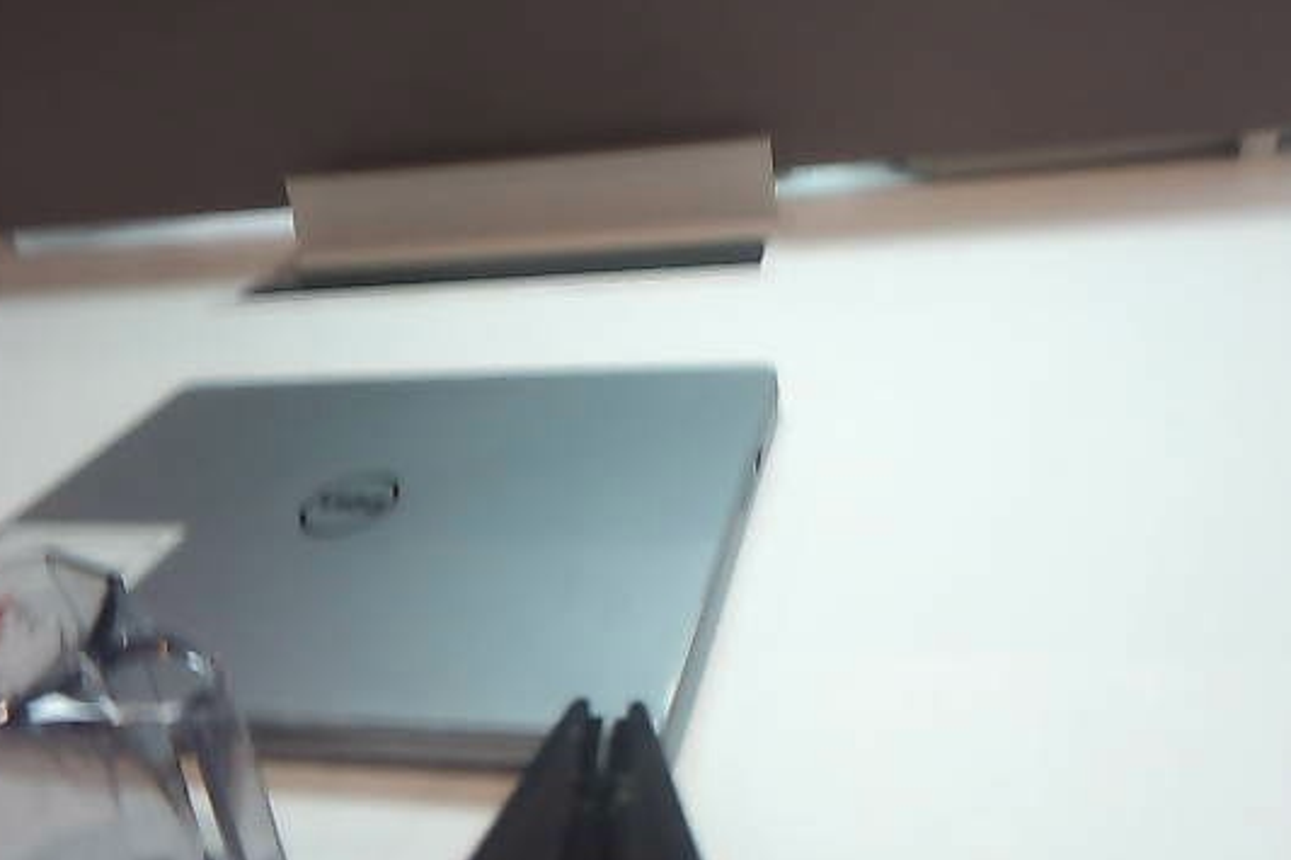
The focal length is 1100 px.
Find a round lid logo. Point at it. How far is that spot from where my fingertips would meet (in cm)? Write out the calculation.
Where the fingertips would meet: at (610, 747), depth: about 9.6 cm
Round lid logo: at (349, 507), depth: about 45.0 cm
Ahead = object depth - fingertip depth = 45.0 - 9.6 = 35.4 cm
Right of the fingertips: about -13.9 cm
Down from the fingertips: about 4.0 cm
Distance = sqrt(ahead^2 + right^2 + down^2) = sqrt(35.4^2 + (-13.9)^2 + 4.0^2) = 38.2 cm
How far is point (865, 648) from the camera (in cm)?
36.4
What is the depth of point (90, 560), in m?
0.442
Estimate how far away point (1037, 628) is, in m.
0.361
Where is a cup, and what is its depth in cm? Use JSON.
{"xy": [71, 761], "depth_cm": 24.0}
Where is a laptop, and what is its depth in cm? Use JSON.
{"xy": [509, 543], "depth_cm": 41.1}
